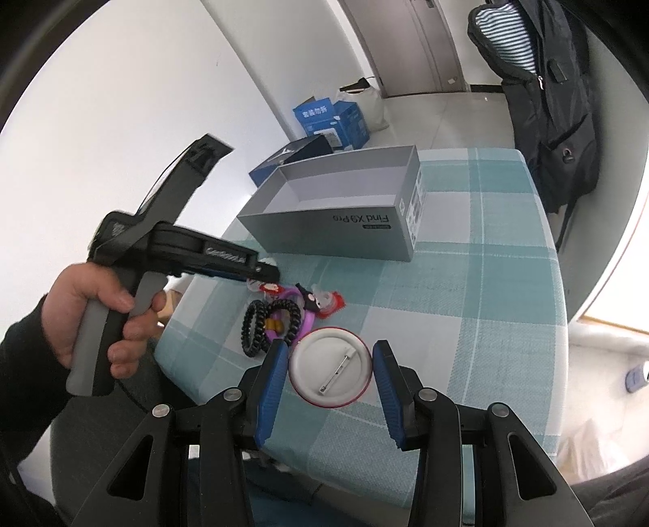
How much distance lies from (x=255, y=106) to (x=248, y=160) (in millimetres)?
318

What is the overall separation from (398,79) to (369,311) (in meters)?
2.539

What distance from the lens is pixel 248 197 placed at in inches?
45.13

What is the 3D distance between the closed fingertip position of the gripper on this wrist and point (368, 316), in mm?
74

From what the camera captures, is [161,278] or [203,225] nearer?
[161,278]

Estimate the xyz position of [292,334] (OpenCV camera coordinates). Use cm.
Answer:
(-3.0, 4.1, 18.9)

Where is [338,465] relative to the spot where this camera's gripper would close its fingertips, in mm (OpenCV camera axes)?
(4, 86, 4)

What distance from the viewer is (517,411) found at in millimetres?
106

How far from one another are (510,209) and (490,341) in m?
0.138

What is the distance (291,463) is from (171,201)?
0.681ft

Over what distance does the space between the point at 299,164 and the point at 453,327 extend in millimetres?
251

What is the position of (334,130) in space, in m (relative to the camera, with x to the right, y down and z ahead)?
(0.014, -0.853, 1.230)

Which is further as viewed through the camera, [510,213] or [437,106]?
[437,106]

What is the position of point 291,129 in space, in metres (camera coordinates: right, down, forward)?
(-0.242, -0.896, 1.273)

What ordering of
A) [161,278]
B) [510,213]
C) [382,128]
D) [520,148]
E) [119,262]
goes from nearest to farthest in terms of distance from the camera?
[119,262] → [161,278] → [510,213] → [520,148] → [382,128]

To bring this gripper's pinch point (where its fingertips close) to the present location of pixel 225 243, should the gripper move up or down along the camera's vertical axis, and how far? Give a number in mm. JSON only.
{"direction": "up", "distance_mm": 63}

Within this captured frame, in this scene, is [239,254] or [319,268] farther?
[319,268]

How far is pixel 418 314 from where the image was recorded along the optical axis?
0.588ft

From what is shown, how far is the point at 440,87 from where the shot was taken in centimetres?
160.8

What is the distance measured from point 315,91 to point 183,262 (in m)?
1.749

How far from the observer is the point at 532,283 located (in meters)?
0.145

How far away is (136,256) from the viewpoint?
4.89 inches

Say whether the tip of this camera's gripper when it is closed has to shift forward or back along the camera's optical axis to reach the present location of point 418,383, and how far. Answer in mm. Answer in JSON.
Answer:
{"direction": "back", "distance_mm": 45}

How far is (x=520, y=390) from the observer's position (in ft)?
0.369

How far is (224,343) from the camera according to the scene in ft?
0.803

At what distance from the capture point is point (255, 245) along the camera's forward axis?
0.326 meters

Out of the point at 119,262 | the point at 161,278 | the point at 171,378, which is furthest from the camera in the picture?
the point at 171,378
